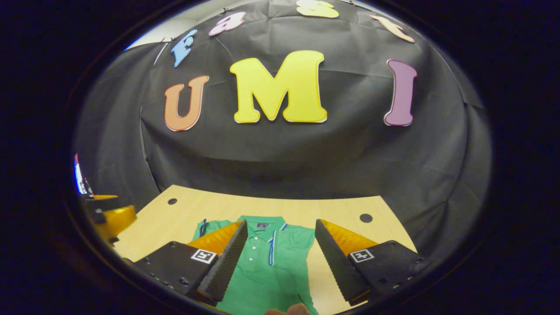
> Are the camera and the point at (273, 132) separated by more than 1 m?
no
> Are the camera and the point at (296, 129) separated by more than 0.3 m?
yes
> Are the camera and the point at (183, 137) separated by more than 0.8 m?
no
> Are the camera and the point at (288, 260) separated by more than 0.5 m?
no
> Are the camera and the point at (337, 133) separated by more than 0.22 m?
yes
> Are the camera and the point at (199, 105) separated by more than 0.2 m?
yes
